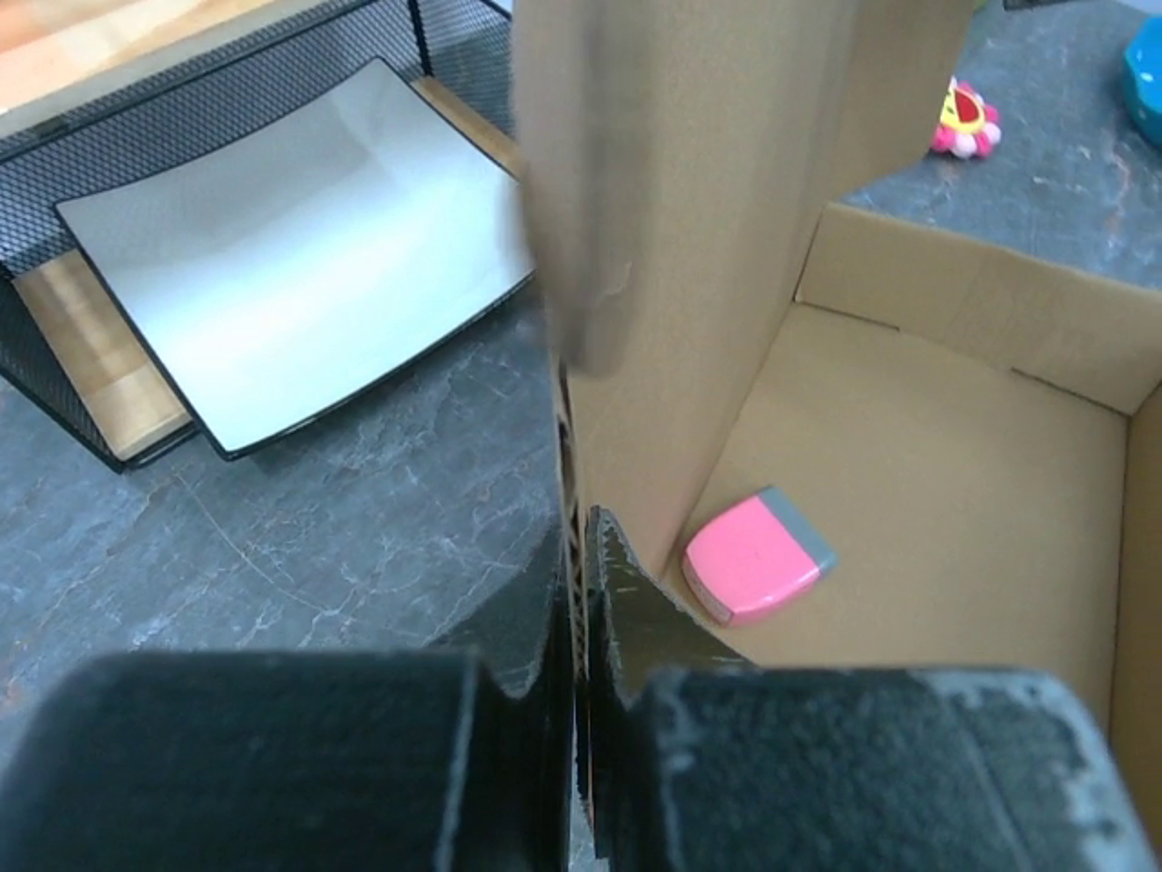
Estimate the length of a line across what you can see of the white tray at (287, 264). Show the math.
Physical size ≈ 21.1 cm
Opposite edges: (140, 337), (474, 146)
Size in pixels = √((474 - 140)² + (337 - 146)²) = 385 px
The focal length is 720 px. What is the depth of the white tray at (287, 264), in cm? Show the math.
Depth = focal length · physical size / size in pixels = 720 · 21.1 / 385 = 39.5 cm
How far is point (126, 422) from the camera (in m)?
0.35
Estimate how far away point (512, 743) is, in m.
0.04
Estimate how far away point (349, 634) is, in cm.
30.8
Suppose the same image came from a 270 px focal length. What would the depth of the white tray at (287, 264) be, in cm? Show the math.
Depth = focal length · physical size / size in pixels = 270 · 21.1 / 385 = 14.8 cm
